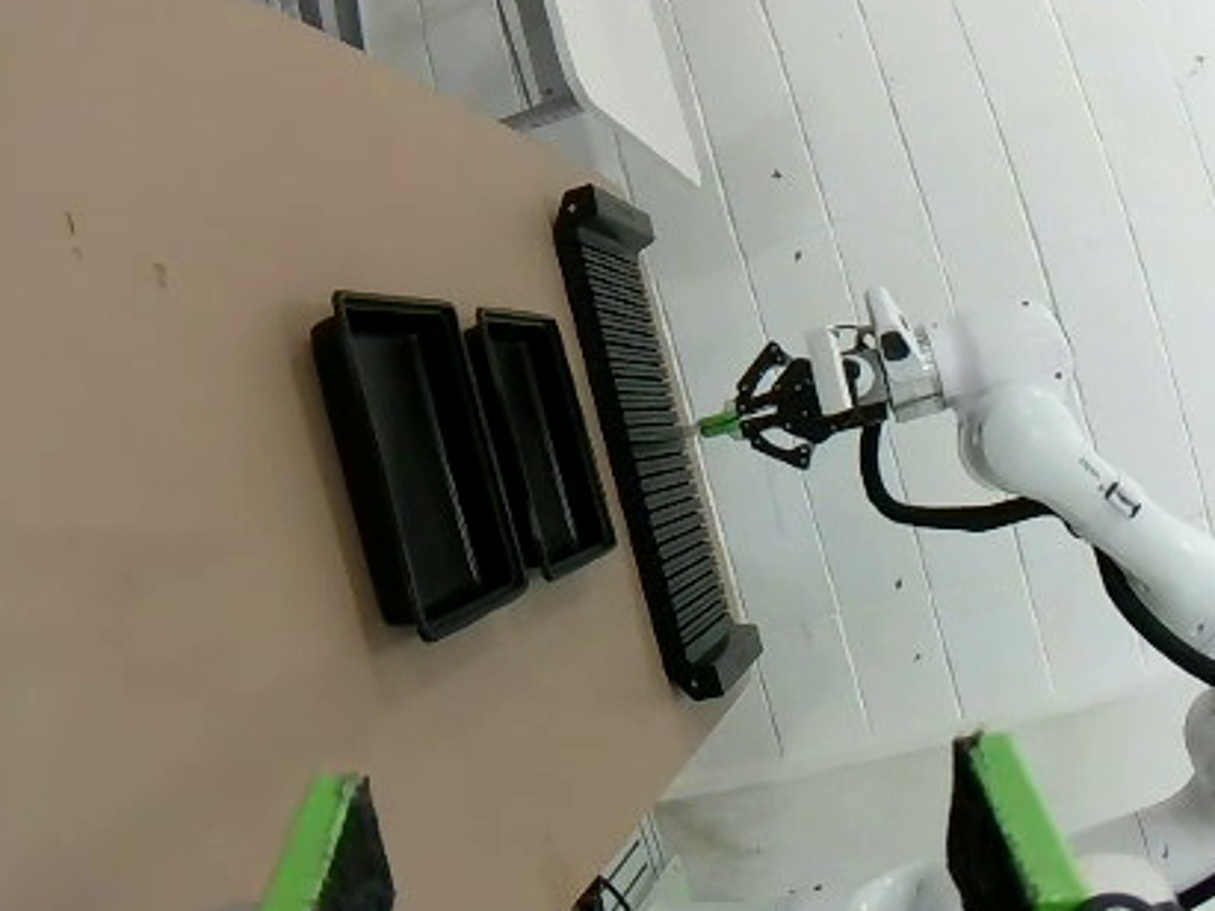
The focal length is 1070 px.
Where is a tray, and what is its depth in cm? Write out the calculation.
Location: (453, 554)
Edge pixels: (374, 296), (460, 625)
Span in pixels = √((460 - 374)² + (625 - 296)²) = 340 px
True span ≈ 19.0 cm
Distance from the camera = focal length × true span / span in pixels = 1070 × 19.0 / 340 = 59.8 cm
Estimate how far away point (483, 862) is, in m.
0.568
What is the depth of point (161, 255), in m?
0.446
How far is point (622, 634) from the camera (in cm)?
86.4
